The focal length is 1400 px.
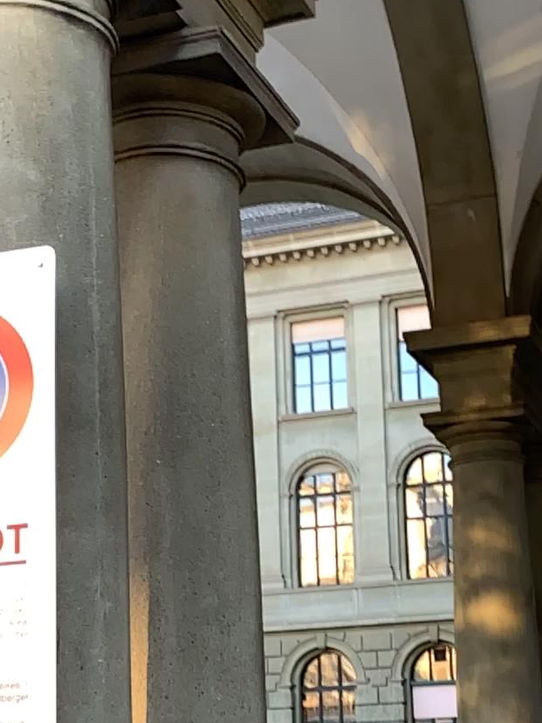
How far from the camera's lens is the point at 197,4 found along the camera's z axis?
10.4 ft

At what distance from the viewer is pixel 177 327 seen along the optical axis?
126 inches

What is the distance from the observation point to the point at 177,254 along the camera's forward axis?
10.6ft

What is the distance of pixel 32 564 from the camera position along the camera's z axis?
2390 millimetres

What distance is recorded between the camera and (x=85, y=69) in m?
2.74

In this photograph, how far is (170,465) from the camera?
310 centimetres
